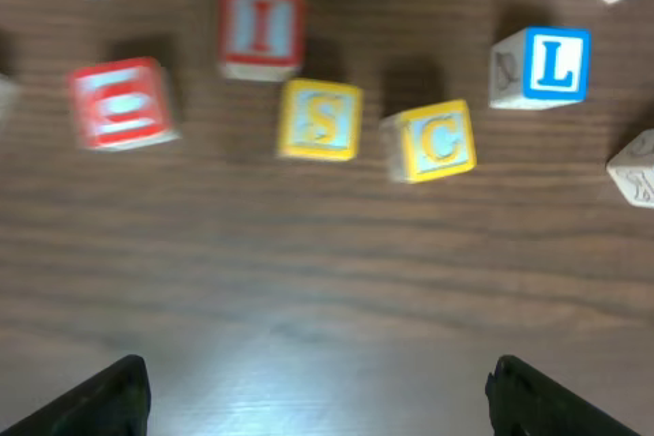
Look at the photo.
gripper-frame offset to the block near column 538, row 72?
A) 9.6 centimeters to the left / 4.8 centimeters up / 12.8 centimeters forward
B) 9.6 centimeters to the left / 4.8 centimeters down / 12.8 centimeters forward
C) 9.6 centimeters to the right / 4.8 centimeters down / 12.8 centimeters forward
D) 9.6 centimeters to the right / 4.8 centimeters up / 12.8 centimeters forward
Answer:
D)
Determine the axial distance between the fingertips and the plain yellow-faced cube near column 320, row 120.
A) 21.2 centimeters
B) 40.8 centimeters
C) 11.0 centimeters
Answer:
C)
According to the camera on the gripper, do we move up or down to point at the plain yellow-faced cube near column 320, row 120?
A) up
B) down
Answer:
A)
